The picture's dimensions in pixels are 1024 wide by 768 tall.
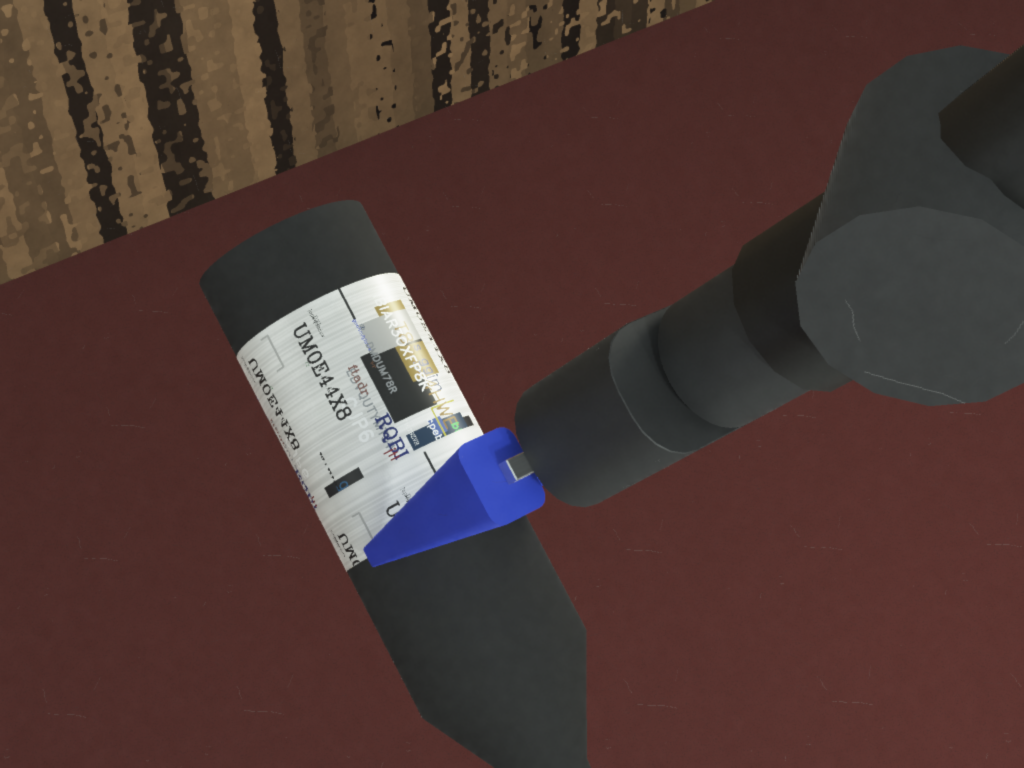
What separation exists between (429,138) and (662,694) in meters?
1.163

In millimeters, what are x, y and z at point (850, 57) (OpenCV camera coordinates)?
(613, -592, 2868)

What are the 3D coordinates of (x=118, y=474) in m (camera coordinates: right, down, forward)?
(-0.543, 0.125, 2.184)

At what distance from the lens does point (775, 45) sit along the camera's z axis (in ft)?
9.503

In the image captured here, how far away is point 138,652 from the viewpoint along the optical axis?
1.978 meters

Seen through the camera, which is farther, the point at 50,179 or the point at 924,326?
the point at 50,179

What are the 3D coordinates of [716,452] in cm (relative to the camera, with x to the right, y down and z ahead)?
(28.5, 9.5, 220.4)

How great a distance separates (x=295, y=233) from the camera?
2.390ft

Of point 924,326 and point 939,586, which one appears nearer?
point 924,326

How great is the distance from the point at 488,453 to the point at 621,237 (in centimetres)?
193.4

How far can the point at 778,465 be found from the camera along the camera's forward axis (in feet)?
7.172

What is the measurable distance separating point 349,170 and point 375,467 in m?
1.985

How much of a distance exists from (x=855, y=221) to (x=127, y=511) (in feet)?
5.867

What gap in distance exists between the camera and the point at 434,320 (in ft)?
7.855

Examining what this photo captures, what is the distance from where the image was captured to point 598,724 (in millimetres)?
1901

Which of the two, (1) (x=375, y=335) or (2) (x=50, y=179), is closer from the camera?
(1) (x=375, y=335)

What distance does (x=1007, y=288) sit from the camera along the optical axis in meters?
0.474

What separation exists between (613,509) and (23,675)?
0.785 meters

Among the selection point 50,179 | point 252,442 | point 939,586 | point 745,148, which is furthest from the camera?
point 745,148

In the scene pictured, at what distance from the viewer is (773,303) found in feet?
1.770

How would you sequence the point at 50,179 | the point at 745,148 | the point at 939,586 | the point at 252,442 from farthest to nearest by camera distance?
the point at 745,148 → the point at 50,179 → the point at 252,442 → the point at 939,586

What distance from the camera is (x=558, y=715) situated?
722mm

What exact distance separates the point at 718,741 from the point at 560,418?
136.7cm
